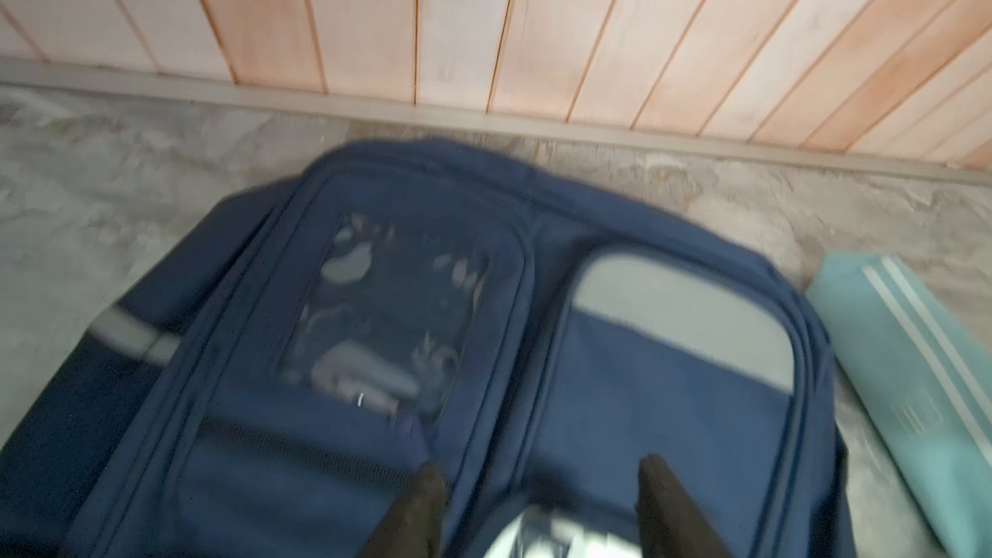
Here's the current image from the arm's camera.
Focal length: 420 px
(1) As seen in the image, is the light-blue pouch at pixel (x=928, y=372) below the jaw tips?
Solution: No.
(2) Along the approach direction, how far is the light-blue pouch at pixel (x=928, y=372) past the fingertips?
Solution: It's 167 mm.
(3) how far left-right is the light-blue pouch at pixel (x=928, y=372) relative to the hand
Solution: 284 mm to the right, more or less.
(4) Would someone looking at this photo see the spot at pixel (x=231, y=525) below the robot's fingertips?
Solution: Yes.
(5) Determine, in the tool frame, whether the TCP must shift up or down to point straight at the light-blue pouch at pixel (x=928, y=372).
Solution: Move down.
